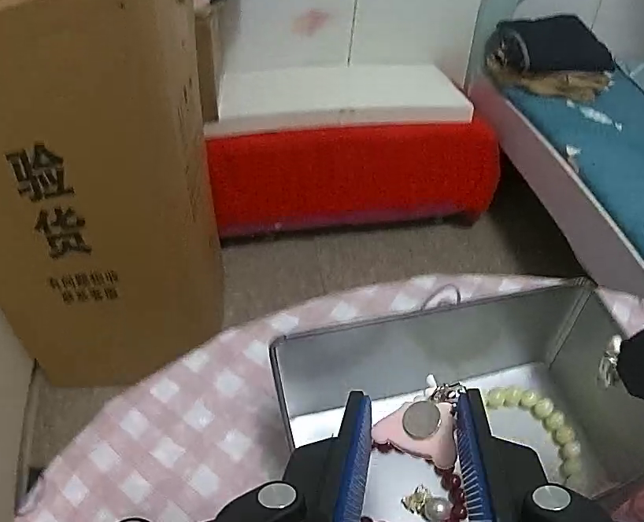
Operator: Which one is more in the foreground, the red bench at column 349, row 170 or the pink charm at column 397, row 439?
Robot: The pink charm
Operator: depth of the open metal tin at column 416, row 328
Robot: 0.194 m
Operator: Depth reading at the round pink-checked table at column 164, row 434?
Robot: 0.224 m
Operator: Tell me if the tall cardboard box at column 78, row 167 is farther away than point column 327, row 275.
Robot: No
